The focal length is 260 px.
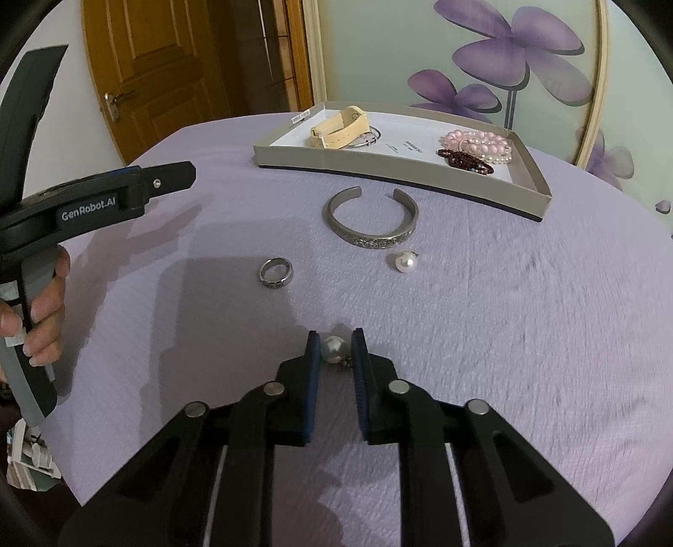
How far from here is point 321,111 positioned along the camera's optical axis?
34.5 centimetres

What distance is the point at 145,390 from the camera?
0.363ft

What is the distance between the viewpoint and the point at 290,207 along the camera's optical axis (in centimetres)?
20.4

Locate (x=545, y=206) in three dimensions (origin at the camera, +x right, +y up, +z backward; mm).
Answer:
(178, 57, -161)

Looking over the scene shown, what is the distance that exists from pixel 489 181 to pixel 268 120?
37.8 cm

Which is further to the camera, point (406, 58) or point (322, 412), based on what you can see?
point (406, 58)

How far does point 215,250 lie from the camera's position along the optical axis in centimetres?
17.9

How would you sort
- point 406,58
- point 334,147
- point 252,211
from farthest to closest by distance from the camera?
point 406,58
point 334,147
point 252,211

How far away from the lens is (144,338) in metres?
0.133

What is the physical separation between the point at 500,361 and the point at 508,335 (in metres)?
0.017

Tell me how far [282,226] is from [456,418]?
16.7 cm

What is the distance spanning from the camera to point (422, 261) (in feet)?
0.518

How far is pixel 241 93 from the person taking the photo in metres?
1.487

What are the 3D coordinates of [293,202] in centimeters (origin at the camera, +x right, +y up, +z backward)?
(-3.5, 5.9, -20.8)

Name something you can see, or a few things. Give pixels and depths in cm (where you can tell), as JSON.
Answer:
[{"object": "open silver cuff bracelet", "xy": [371, 219]}, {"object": "pearl earring", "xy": [333, 348], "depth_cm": 11.8}, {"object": "cream watch", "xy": [340, 128]}, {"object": "silver ring", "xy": [276, 274]}, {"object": "grey tray", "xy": [391, 173], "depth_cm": 20.8}, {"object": "dark red bracelet", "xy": [465, 160]}]

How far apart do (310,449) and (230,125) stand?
0.510 metres

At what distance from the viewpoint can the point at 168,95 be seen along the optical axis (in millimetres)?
918

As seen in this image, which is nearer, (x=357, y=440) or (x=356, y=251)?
(x=357, y=440)
